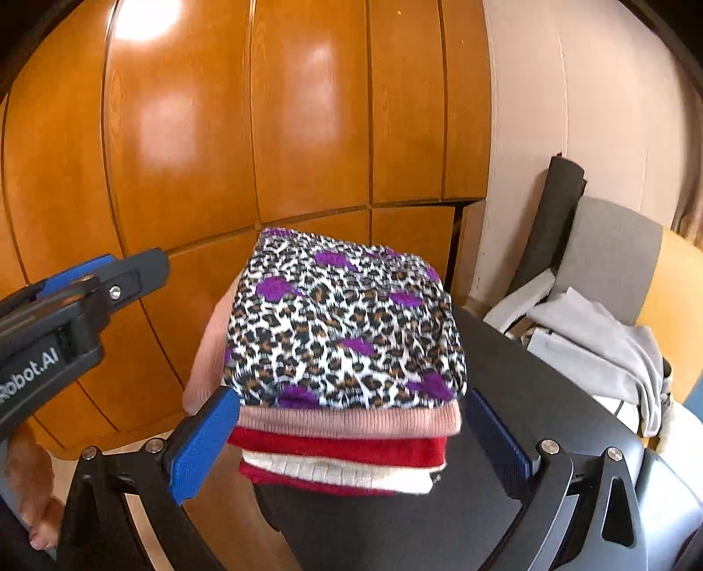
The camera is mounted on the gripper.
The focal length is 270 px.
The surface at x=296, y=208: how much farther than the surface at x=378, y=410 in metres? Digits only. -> 0.546
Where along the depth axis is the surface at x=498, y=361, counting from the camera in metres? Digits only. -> 0.469
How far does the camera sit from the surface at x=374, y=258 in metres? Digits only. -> 0.341
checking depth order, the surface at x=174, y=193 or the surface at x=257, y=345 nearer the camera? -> surface at x=257, y=345
